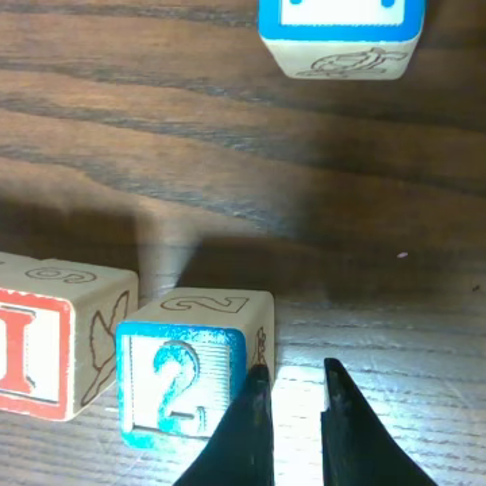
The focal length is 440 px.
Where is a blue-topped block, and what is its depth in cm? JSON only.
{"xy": [335, 39], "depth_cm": 8.0}
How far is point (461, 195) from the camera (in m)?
0.108
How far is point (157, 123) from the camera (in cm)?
11.8
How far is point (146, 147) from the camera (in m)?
0.119
